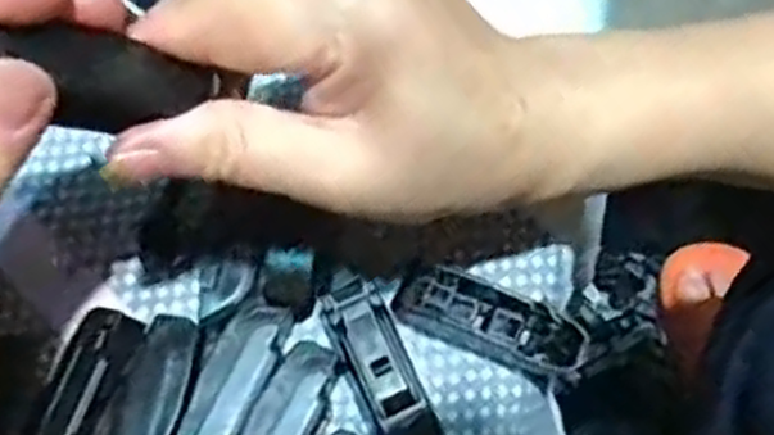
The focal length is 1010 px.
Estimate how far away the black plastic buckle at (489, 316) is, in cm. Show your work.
Endpoints: (400, 286), (581, 359)
Physical size ~ 5.7 cm
Size in pixels = sqrt((581 - 400)**2 + (359 - 286)**2) = 195 px
Depth = focal length * physical size / size in pixels = 1010 * 5.7 / 195 = 29.5 cm
